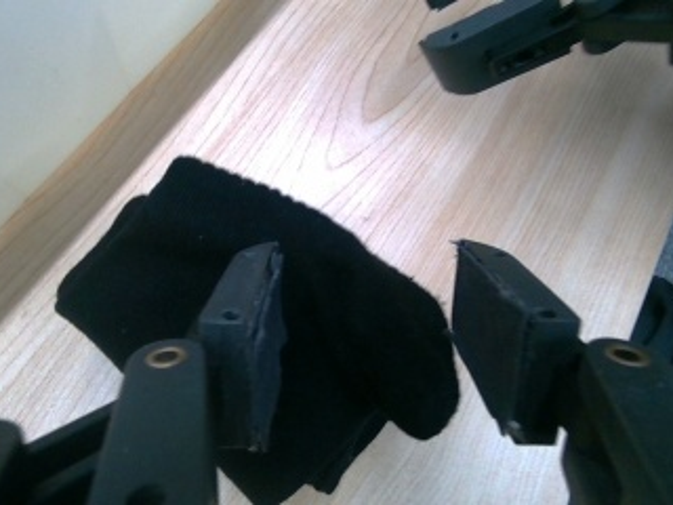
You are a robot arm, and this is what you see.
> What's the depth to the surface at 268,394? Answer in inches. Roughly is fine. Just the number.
3
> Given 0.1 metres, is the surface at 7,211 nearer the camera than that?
No
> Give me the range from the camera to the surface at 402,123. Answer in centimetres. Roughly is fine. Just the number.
19
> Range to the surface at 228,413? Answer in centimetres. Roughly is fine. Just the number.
7
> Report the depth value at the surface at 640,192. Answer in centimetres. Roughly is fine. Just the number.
20
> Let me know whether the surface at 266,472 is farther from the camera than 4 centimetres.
Yes
